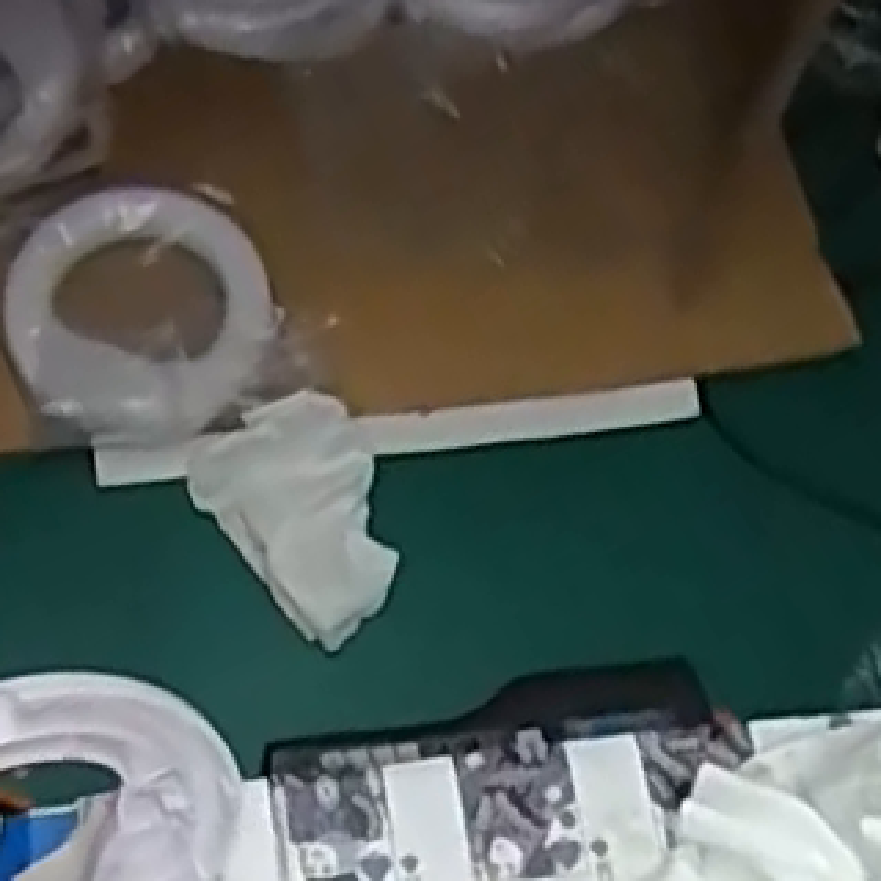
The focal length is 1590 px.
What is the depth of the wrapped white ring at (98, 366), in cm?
79.0
